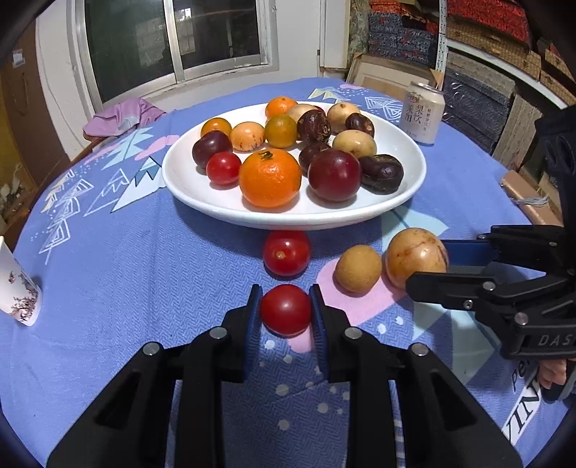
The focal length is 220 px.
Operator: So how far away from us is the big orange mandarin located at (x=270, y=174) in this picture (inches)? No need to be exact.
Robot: I'd say 5 in.
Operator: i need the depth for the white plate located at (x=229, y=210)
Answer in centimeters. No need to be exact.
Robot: 12 cm from the camera.
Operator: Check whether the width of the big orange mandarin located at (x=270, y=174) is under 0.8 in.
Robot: no
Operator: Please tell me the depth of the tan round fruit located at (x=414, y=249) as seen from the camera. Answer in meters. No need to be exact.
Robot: About 0.11 m.
